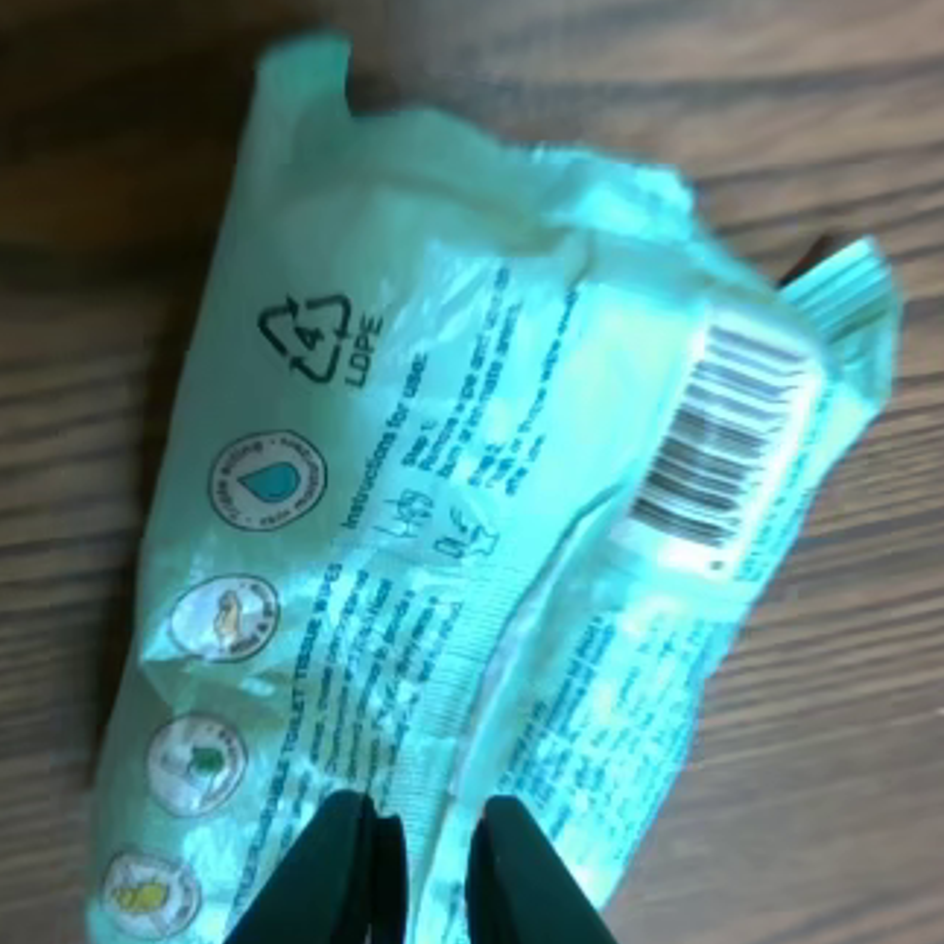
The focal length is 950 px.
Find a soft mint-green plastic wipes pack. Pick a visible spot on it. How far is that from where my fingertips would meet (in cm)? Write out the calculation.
Where the fingertips would meet: at (418, 841), depth: about 9.5 cm
Soft mint-green plastic wipes pack: at (518, 419), depth: about 10.1 cm
Ahead = object depth - fingertip depth = 10.1 - 9.5 = 0.6 cm
Right of the fingertips: about 1.1 cm
Down from the fingertips: about -4.3 cm
Straight-line distance = sqrt(ahead^2 + right^2 + down^2) = sqrt(0.6^2 + 1.1^2 + (-4.3)^2) = 4.5 cm
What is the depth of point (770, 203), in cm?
11.7
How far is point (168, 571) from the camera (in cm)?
10.7
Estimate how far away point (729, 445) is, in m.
0.107
